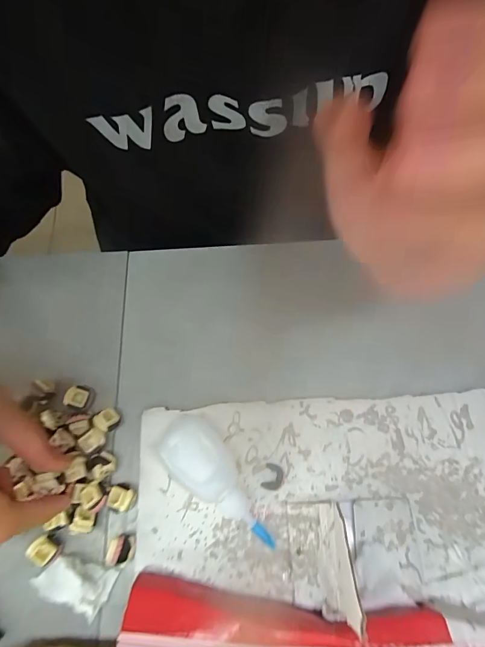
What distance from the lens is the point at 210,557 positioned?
0.728ft

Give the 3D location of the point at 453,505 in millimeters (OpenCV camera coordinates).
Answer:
(133, 114, 229)

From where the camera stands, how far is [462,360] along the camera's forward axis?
0.851 ft

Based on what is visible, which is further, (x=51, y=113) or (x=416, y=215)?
(x=51, y=113)

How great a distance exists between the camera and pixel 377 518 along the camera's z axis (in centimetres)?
22.4

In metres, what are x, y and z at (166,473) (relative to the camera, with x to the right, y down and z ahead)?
(-0.050, 0.099, 0.241)

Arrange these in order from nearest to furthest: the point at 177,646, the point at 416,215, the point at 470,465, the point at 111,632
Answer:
the point at 416,215
the point at 177,646
the point at 111,632
the point at 470,465

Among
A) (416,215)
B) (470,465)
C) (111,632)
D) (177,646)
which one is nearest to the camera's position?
(416,215)

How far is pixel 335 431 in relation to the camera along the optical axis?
0.812 ft

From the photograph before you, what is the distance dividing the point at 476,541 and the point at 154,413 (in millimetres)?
216

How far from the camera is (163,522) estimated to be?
231mm

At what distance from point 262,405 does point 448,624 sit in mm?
150

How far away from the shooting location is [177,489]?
237mm

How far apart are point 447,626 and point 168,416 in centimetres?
19.2

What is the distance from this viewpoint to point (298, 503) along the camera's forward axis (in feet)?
0.752

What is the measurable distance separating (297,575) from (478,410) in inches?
6.26

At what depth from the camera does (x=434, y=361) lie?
0.260 metres

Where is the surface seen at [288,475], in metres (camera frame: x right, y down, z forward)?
(0.030, 0.099, 0.238)

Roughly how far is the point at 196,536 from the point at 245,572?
35 millimetres

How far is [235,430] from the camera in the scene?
0.820ft

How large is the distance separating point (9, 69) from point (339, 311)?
262 mm

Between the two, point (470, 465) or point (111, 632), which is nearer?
point (111, 632)

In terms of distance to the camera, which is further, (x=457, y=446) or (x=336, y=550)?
(x=457, y=446)
